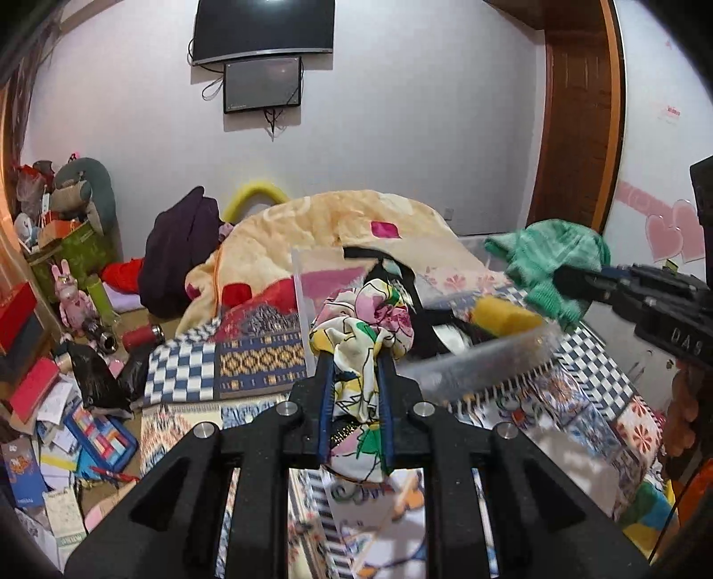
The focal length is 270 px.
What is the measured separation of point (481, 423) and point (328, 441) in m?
0.18

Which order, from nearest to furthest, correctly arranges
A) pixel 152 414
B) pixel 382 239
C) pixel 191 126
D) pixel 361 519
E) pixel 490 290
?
1. pixel 361 519
2. pixel 152 414
3. pixel 490 290
4. pixel 382 239
5. pixel 191 126

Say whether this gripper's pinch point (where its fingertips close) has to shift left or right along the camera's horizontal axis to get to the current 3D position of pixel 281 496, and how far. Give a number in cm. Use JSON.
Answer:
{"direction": "left", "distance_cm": 1.7}

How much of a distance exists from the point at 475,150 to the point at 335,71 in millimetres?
1099

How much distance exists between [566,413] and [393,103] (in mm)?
1657

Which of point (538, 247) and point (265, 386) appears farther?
point (265, 386)

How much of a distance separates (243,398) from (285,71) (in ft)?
4.73

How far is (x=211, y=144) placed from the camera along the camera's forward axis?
116.1cm

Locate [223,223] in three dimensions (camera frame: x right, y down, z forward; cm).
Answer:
(-45.4, -21.9, 83.9)

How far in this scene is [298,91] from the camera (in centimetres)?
109.8

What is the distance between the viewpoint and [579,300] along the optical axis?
12.4cm

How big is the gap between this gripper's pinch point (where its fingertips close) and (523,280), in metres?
0.11

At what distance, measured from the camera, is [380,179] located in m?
1.58

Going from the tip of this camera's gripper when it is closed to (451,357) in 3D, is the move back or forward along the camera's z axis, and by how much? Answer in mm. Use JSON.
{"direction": "forward", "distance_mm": 32}

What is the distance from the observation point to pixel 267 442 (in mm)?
63

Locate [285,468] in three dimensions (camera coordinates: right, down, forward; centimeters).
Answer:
(-1.9, 4.9, 6.0)

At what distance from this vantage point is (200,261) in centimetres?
65.3

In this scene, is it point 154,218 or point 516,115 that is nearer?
point 154,218

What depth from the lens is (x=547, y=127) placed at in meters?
1.54

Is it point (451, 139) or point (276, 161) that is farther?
point (451, 139)

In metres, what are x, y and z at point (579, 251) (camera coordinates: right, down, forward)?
(0.145, -0.023, 0.133)

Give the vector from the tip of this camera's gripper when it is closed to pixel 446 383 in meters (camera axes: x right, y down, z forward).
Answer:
(0.066, 0.035, 0.053)

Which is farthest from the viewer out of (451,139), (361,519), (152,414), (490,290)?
(451,139)

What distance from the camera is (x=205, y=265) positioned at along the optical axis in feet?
2.06

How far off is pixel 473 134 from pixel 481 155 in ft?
0.57

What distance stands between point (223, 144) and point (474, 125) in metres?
1.61

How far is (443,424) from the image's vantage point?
0.07 meters
